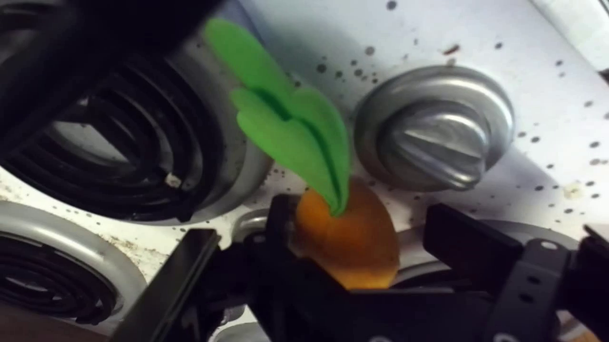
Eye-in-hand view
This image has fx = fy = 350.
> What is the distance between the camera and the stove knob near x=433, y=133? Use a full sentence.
The distance from the camera to the stove knob near x=433, y=133 comes out to 114 mm.
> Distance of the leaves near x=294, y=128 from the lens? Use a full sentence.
From the look of it, the leaves near x=294, y=128 are 109 mm from the camera.
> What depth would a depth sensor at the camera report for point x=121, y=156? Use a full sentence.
The scene depth at point x=121, y=156 is 147 mm.
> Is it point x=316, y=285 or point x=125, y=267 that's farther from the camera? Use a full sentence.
Given point x=316, y=285 and point x=125, y=267, the farther one from the lens is point x=125, y=267.
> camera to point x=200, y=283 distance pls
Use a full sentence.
Point x=200, y=283 is at a depth of 96 mm.
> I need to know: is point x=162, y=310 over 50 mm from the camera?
Yes.
